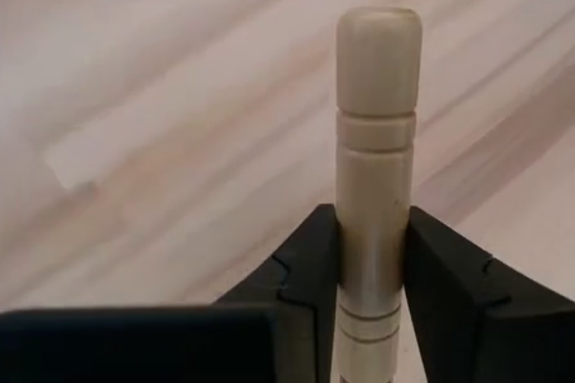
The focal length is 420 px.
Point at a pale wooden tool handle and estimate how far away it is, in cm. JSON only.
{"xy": [378, 31], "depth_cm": 7.7}
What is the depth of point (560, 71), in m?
0.230
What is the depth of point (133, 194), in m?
0.184
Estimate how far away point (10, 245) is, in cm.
17.3
